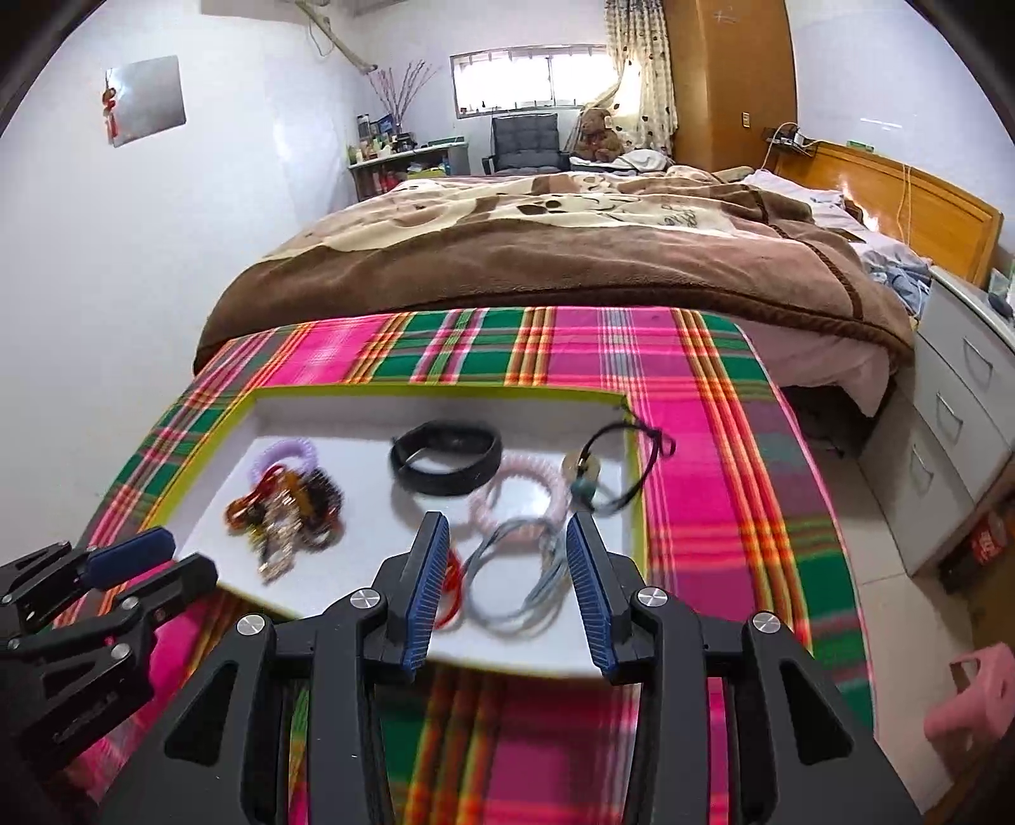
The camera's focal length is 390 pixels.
The real-world width of the black wristband at (x=442, y=436) is close to 6 centimetres.
Of the black wristband at (x=442, y=436) and the tray, nearest the camera position is the black wristband.
